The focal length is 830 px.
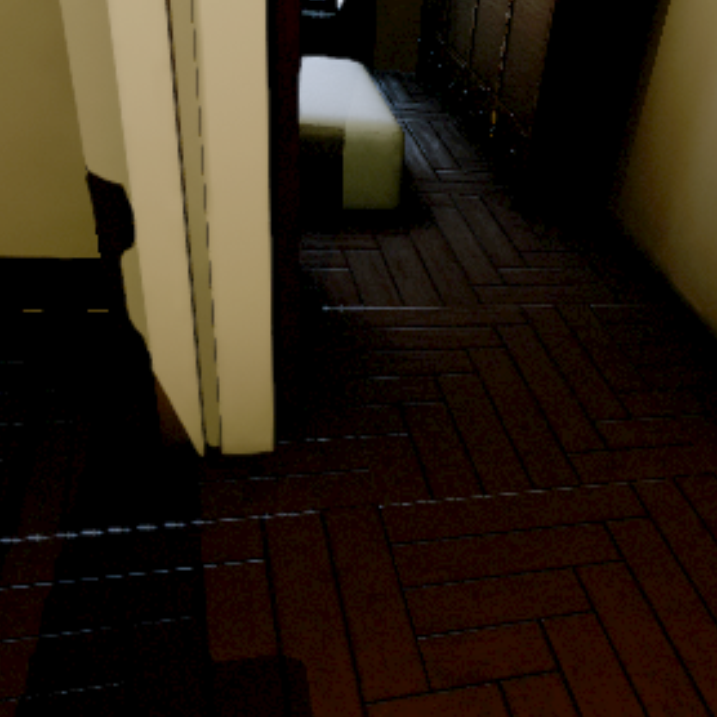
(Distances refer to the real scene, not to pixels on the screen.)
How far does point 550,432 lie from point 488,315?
2.21 feet

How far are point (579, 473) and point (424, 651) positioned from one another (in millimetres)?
774

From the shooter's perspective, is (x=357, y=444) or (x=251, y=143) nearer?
(x=251, y=143)

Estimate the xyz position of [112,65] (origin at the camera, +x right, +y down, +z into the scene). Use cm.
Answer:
(-43, -53, 174)

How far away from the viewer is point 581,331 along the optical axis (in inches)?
114

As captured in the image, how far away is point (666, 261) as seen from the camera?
3.28 metres

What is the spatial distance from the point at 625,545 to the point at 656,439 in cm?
51

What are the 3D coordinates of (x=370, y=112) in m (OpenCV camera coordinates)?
(0.08, -0.94, 3.45)

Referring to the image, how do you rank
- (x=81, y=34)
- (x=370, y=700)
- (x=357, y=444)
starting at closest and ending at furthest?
1. (x=370, y=700)
2. (x=81, y=34)
3. (x=357, y=444)

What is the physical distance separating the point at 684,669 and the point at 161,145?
5.07 feet

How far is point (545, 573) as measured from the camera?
1.90 meters

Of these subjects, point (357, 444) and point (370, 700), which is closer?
point (370, 700)

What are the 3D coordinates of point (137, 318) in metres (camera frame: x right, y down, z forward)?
(-0.48, -0.07, 2.03)

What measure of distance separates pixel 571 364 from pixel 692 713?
1346mm

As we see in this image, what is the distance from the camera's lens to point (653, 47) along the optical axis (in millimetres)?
3377

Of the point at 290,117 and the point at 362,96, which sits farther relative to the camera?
the point at 362,96

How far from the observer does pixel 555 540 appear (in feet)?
6.57

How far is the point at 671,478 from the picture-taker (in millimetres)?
2230

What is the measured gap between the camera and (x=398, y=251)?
3319mm

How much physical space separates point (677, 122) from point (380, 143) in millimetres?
1161

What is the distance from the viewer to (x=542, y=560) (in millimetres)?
1939

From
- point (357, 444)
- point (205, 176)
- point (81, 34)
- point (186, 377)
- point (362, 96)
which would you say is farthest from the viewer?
point (362, 96)

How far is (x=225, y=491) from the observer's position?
211cm
